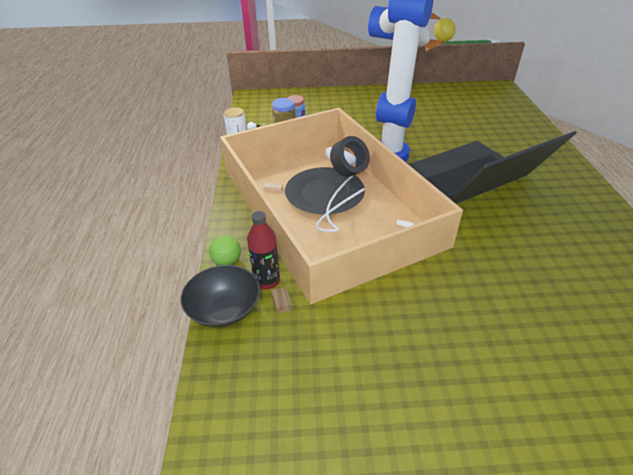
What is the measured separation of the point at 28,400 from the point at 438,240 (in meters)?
1.638

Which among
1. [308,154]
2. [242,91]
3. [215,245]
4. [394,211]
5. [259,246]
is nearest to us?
[259,246]

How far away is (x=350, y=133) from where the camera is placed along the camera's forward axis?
140.7 cm

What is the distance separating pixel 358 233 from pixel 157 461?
3.525 feet

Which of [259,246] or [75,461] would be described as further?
[75,461]

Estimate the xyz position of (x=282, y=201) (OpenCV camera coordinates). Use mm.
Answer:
(-98, -103, 1271)

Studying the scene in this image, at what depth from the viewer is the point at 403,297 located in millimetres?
1006

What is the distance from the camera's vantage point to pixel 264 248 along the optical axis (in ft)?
3.091

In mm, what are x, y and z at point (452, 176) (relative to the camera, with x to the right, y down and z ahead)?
(406, -181, 1335)

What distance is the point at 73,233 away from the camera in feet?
7.910

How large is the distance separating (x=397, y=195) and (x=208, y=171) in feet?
6.047

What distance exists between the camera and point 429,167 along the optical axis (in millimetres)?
1374

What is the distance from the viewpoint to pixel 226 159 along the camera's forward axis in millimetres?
1331

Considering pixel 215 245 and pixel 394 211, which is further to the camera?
pixel 394 211

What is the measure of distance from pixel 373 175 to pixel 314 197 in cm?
21.1

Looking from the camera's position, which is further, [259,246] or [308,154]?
[308,154]

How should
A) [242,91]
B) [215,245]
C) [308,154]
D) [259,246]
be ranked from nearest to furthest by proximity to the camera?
[259,246]
[215,245]
[308,154]
[242,91]

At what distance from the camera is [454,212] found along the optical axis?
1.038 meters

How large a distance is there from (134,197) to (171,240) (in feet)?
1.615

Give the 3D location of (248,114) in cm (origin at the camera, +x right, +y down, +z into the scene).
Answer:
(-25.4, -46.3, 167.8)

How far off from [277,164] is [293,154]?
73mm

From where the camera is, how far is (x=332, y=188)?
4.286 ft

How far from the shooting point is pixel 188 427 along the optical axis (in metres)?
0.790
